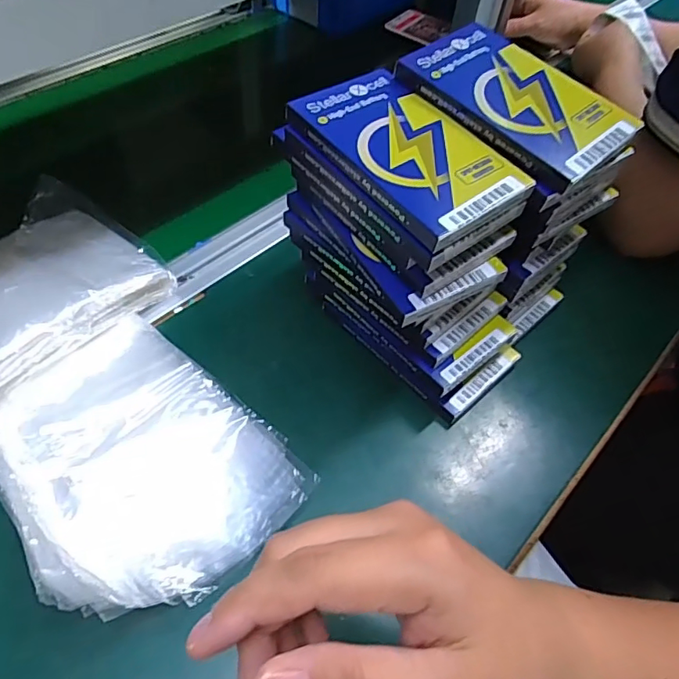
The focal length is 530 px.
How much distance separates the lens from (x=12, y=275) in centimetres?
37.1

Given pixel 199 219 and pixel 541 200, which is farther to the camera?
pixel 199 219

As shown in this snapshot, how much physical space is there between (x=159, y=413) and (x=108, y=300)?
0.096m

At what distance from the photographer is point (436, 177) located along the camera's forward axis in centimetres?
29.3

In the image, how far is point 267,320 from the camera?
0.417 meters

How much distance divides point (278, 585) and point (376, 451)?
0.637 feet

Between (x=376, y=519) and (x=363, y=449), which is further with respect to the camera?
(x=363, y=449)

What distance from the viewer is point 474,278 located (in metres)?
0.323

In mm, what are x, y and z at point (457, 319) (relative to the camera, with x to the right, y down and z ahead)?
(78, -13, 355)

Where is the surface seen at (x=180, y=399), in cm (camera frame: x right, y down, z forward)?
(-10.3, 3.9, 34.5)

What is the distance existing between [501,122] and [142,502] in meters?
0.304

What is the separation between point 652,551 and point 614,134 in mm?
548

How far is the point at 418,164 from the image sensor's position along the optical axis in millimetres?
297

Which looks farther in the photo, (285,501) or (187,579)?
(285,501)

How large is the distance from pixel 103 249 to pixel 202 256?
8.0cm

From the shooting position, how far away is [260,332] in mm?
410

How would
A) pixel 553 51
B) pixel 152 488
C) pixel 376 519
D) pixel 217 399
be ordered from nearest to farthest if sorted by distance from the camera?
pixel 376 519 → pixel 152 488 → pixel 217 399 → pixel 553 51

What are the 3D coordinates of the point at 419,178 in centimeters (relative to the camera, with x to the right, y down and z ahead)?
(4.4, -8.8, 29.2)

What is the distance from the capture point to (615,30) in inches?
23.06

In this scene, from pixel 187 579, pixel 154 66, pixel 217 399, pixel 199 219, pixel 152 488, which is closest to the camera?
pixel 187 579

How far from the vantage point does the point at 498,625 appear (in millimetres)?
179

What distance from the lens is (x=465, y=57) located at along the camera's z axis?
0.337m

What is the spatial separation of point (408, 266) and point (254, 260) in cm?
18.4
